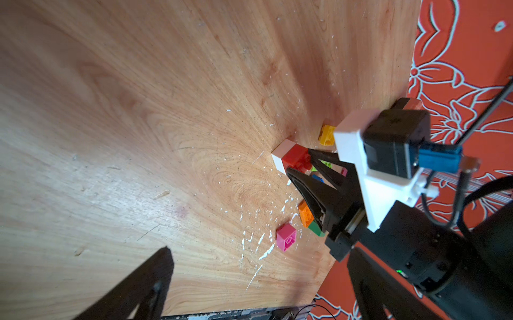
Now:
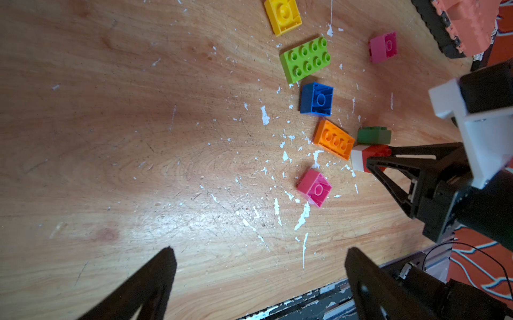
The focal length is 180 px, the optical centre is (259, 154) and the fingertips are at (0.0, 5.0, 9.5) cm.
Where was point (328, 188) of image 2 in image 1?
[293, 241]
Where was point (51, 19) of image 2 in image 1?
[252, 77]
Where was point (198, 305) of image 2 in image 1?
[183, 291]
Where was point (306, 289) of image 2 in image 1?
[237, 307]
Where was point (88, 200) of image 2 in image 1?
[190, 184]
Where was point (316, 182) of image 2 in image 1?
[291, 234]
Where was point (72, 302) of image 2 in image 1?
[126, 252]
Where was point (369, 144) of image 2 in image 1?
[318, 224]
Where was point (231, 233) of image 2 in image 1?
[233, 245]
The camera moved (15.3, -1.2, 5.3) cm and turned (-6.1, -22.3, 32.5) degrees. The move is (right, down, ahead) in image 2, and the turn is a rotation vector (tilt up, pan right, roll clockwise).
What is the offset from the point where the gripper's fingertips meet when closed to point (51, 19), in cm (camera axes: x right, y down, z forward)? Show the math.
Match in image 1: (252, 77)
Lens distortion: small
Without the rotation = (252, 77) rotated by (6.1, 22.3, -32.5) degrees = (272, 50)
Shift in x = 272 − 51 = 221 px
Pixels from centre = 272 − 259 = 13 px
Depth = (focal length × move right − pixels from centre × move ahead) / shift = (180 × 15.3 − 13 × 5.3) / 221 = (2754 − 68.9) / 221 = 2685.1 / 221 = 12.1 cm
Right of the camera ≈ -14.0 cm
Down from the camera ≈ -8.5 cm
From the fingertips = (right, down, depth) − fingertips = (-14.0, -8.5, 12.1) − (0.0, 5.0, 9.5) = (-14.0, -13.5, 2.6) cm
Is that point where the fingertips would close? no
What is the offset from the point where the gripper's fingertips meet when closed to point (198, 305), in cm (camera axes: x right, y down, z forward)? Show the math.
Match in image 1: (183, 291)
Lens distortion: small
Without the rotation = (183, 291) rotated by (6.1, 22.3, -32.5) degrees = (328, 262)
Shift in x = 328 − 198 = 130 px
Pixels from centre = 328 − 259 = 69 px
Depth = (focal length × move right − pixels from centre × move ahead) / shift = (180 × 15.3 − 69 × 5.3) / 130 = (2754 − 365.7) / 130 = 2388.3 / 130 = 18.4 cm
Right of the camera ≈ -6.2 cm
Down from the camera ≈ 14.5 cm
From the fingertips = (right, down, depth) − fingertips = (-6.2, 14.5, 18.4) − (0.0, 5.0, 9.5) = (-6.2, 9.5, 8.9) cm
Is that point where the fingertips would close? no
